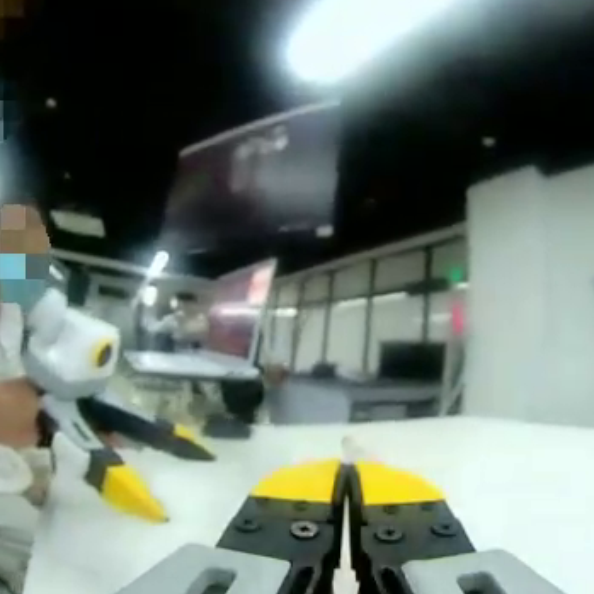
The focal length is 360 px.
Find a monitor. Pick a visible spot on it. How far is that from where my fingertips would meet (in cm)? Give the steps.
Where the fingertips would meet: pixel (366, 440), depth ≈ 12.8 cm
Monitor: pixel (239, 293), depth ≈ 89.9 cm
Ahead = object depth - fingertip depth = 89.9 - 12.8 = 77.1 cm
Right of the fingertips ≈ -25.9 cm
Down from the fingertips ≈ -5.4 cm
Distance = sqrt(ahead^2 + right^2 + down^2) = sqrt(77.1^2 + (-25.9)^2 + (-5.4)^2) = 81.5 cm
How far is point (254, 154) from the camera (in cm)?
87.6
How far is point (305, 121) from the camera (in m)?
0.82
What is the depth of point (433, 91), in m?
2.54
